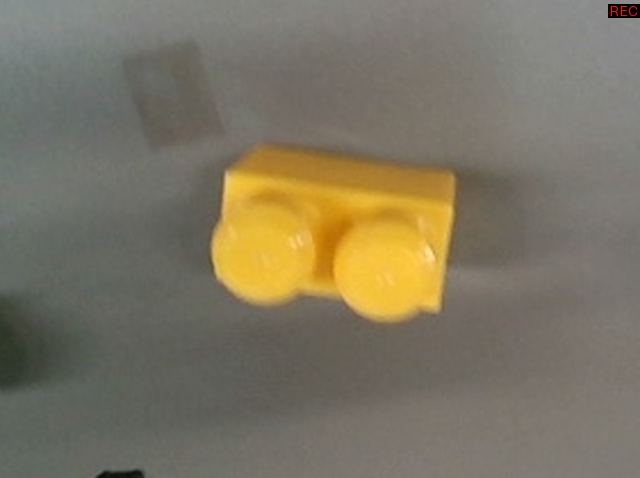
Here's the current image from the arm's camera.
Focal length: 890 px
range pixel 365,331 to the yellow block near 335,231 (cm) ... 6
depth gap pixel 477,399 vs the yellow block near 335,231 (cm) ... 5
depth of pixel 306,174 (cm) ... 25
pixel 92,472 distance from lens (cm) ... 32
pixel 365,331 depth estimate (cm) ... 29
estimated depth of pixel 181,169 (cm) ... 28
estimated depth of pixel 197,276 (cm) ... 29
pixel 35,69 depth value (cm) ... 28
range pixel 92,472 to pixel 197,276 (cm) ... 8
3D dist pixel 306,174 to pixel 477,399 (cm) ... 10
